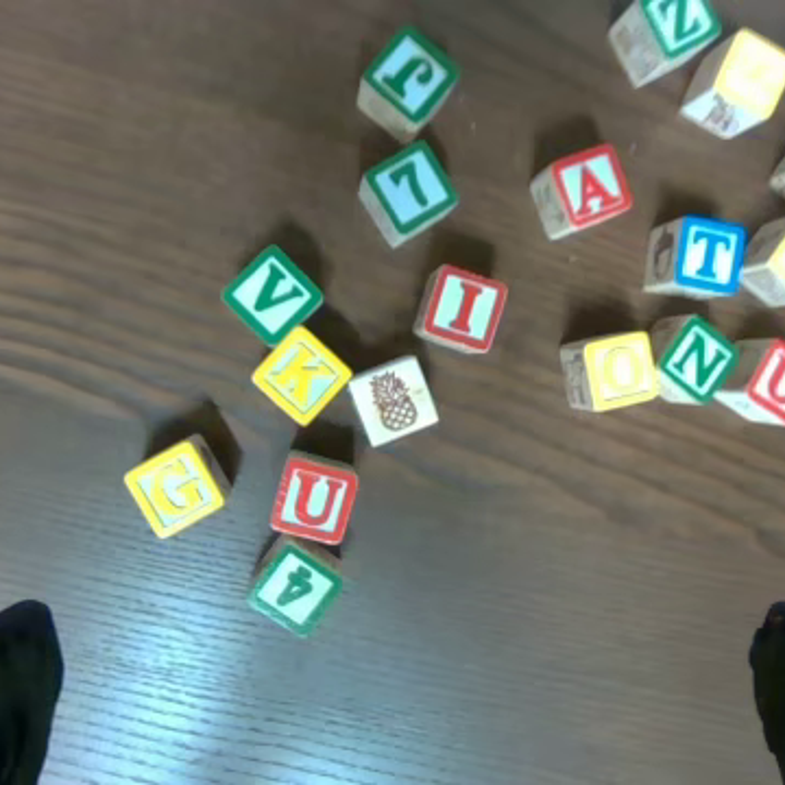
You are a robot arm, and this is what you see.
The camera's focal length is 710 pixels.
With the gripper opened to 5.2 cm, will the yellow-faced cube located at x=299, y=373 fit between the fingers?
Yes.

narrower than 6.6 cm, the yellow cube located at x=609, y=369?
Yes.

